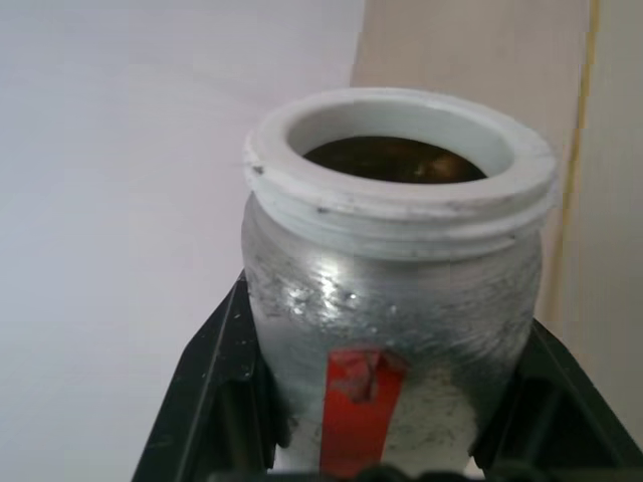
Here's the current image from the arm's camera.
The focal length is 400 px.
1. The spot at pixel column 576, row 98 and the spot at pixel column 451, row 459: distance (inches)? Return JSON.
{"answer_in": 8.3}
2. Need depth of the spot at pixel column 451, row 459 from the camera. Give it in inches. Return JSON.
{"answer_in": 2.6}
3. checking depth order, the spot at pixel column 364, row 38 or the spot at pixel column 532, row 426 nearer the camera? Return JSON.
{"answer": "spot at pixel column 532, row 426"}
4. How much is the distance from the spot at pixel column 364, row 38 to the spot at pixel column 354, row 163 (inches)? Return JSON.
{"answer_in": 24.8}
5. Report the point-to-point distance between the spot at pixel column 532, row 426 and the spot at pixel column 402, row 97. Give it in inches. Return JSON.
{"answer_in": 2.2}
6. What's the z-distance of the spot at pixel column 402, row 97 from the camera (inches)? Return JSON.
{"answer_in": 2.5}
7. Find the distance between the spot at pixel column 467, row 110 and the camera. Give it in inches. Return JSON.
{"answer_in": 2.5}
